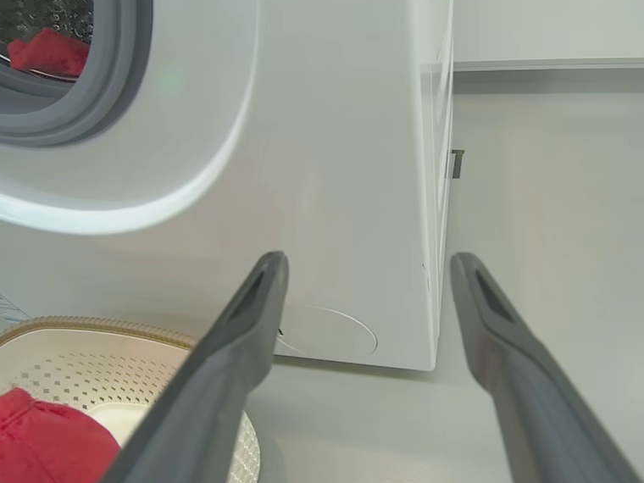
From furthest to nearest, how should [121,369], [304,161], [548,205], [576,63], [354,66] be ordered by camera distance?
[576,63] > [548,205] > [121,369] > [304,161] > [354,66]

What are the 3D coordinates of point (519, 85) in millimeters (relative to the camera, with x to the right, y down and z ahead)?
(422, -337, 871)

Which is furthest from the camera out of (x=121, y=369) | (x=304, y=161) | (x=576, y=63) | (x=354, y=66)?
(x=576, y=63)

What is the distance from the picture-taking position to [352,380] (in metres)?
0.460

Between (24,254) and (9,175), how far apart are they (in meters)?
0.094

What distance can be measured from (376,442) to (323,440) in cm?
5.5

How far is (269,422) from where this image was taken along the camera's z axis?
44.5 cm

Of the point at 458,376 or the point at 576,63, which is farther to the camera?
the point at 576,63

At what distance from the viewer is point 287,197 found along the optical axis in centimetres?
28.8

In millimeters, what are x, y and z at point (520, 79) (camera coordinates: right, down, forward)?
(434, -356, 887)

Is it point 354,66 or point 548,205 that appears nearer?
point 354,66

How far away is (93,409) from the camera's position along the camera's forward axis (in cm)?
47.2

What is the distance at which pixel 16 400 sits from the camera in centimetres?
26.7

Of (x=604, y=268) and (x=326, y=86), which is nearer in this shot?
(x=326, y=86)

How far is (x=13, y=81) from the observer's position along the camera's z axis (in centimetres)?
35.9

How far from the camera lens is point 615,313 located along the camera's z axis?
44.4cm

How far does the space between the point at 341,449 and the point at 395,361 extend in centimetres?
10.3

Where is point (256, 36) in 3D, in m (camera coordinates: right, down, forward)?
(-0.034, -0.106, 0.221)

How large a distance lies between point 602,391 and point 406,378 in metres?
0.197

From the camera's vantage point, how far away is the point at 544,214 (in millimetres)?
581

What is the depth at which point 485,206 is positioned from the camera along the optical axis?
0.621m

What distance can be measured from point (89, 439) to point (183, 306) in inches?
6.21

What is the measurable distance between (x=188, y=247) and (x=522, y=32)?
27.41 inches
